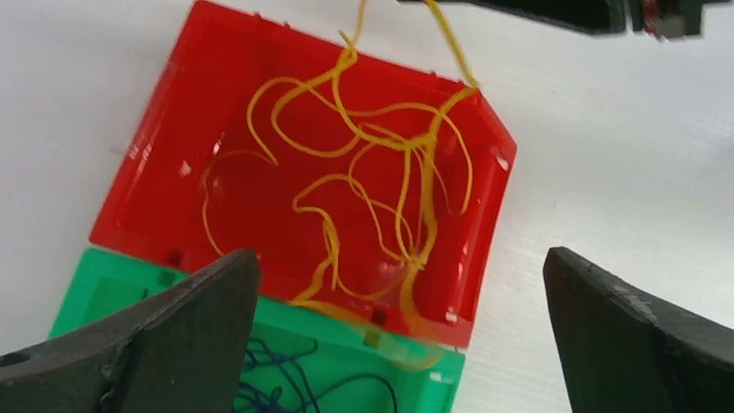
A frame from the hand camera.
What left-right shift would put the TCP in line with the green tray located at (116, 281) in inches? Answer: 4.5 inches to the left
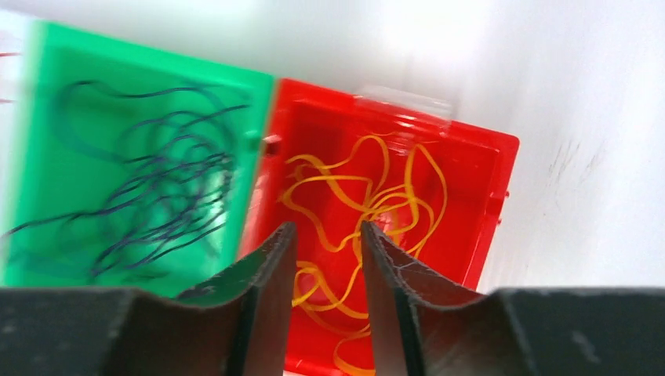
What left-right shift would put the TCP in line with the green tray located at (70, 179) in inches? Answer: 5.8 inches to the left
